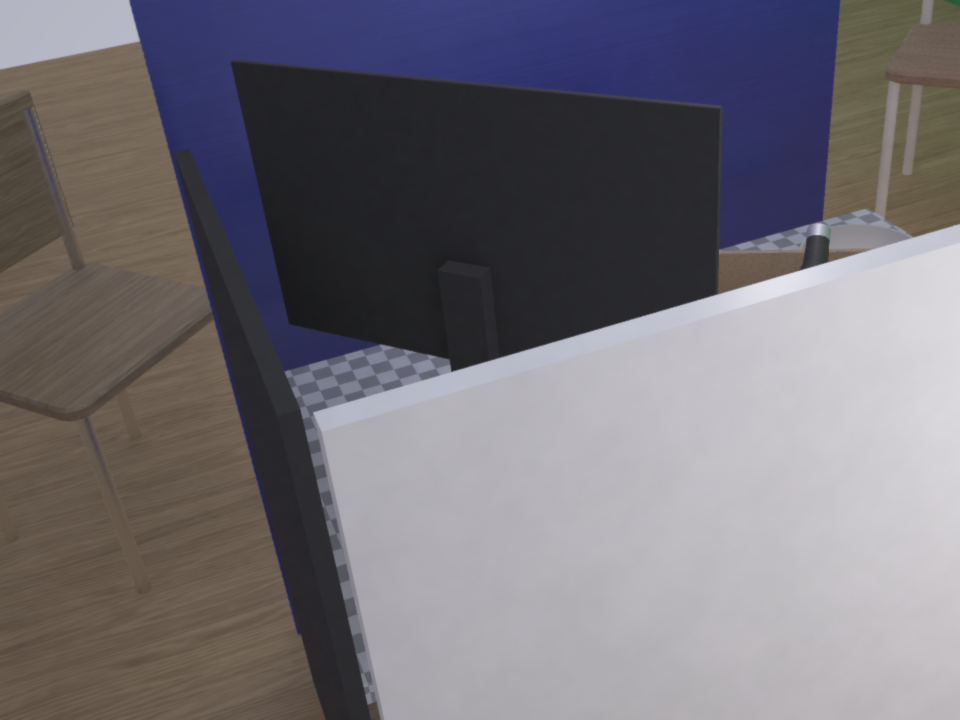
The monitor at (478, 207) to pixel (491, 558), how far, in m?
Approximately 0.60 m

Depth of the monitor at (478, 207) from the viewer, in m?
Approximately 1.25 m

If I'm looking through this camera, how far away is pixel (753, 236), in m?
Approximately 2.03 m

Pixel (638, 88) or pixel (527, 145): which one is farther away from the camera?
Pixel (638, 88)

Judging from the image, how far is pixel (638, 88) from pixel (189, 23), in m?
Approximately 0.70 m

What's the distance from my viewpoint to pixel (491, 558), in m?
Approximately 0.72 m

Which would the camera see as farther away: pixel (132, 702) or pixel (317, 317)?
Pixel (132, 702)

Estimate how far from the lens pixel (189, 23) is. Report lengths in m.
Approximately 1.50 m

